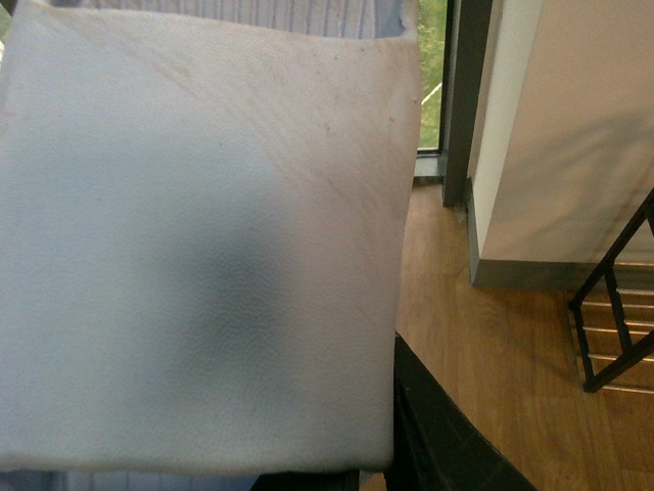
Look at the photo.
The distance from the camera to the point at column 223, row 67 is 6.8 cm.
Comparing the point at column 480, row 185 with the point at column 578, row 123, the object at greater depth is the point at column 480, row 185.
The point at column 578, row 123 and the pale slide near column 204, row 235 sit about 58.9 cm from each other.
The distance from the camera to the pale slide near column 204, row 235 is 6.5 cm.
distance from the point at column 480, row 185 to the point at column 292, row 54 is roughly 77.9 cm
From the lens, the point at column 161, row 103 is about 6.6 cm away.
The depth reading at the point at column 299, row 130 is 6.7 cm.
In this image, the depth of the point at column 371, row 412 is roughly 6.5 cm.
